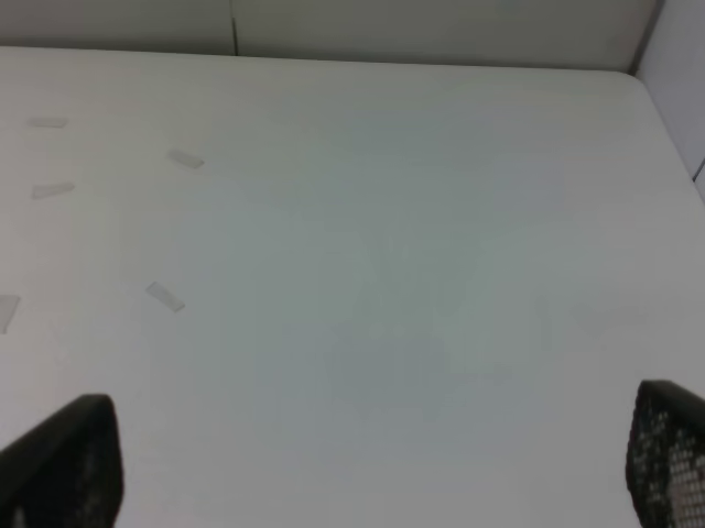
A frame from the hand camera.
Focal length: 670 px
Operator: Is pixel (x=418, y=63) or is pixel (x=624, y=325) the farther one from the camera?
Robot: Pixel (x=418, y=63).
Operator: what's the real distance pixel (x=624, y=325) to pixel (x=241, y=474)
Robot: 28.5 cm.
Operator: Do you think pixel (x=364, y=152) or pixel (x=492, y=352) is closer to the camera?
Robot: Pixel (x=492, y=352).
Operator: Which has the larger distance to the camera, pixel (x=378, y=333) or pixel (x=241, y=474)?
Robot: Pixel (x=378, y=333).
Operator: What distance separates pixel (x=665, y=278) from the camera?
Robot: 51.6 cm.
